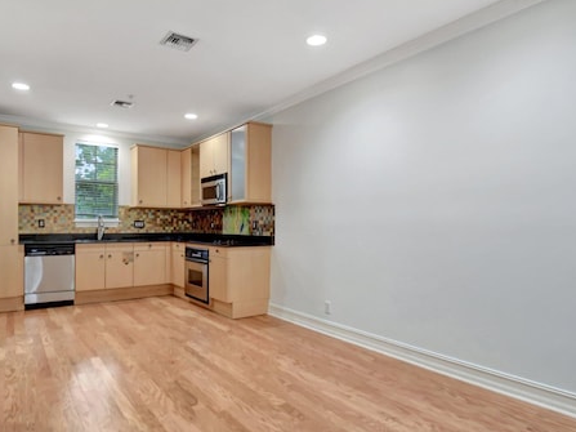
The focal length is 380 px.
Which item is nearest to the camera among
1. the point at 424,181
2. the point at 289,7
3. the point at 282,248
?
the point at 289,7

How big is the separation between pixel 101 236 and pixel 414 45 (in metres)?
5.00

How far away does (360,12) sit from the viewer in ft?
9.35

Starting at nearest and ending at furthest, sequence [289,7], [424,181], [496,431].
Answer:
[496,431] < [289,7] < [424,181]

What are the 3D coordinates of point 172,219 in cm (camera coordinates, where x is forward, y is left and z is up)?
(668, 212, -7)

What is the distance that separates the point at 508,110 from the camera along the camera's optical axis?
278cm

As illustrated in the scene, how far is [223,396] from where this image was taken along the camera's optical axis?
2.46 m

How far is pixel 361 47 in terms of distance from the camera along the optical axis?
339 cm

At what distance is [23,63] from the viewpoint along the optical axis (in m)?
3.44

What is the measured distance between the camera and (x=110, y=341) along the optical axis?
350 centimetres

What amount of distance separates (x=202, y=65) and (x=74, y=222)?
11.8ft

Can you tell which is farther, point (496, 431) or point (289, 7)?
point (289, 7)

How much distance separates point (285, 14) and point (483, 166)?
1.83 meters

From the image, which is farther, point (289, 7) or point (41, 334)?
point (41, 334)

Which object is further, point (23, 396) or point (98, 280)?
point (98, 280)

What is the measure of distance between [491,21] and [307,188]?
2215 millimetres

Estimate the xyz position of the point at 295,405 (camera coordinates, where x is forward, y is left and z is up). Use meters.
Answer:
(2.39, -0.04, -1.20)

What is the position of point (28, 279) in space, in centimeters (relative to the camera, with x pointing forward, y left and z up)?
(465, 341, -83)

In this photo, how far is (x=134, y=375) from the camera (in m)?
2.72

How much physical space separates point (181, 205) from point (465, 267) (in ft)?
15.2

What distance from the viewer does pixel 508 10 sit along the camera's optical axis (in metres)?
2.78

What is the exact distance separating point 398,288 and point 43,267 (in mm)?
4433

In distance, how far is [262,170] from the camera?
4.81 meters
